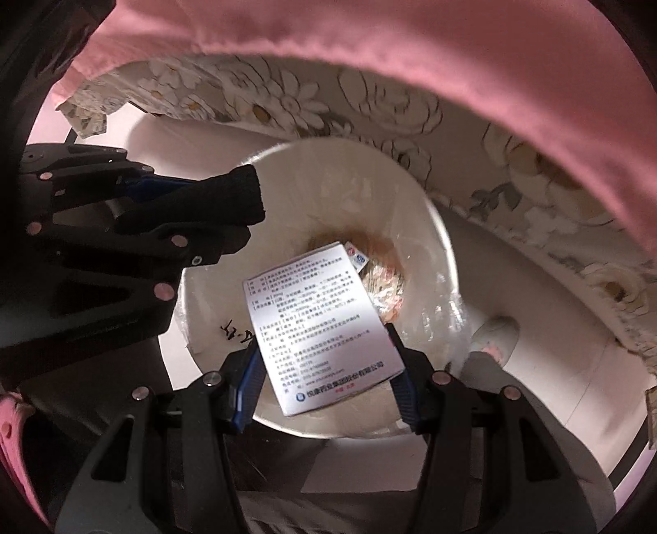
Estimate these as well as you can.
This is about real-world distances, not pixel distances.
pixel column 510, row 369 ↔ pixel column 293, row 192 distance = 49.5 cm
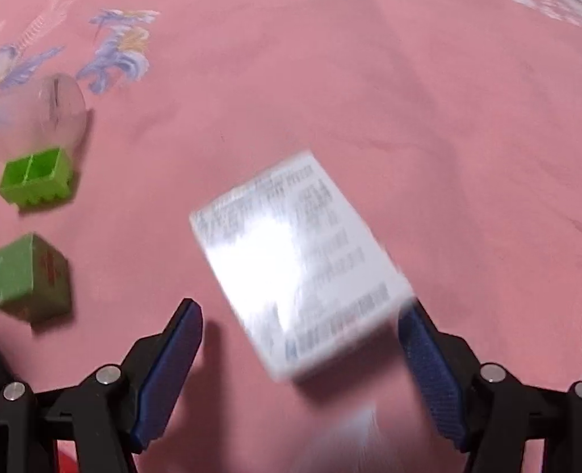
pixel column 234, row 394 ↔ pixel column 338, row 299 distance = 5.9 cm
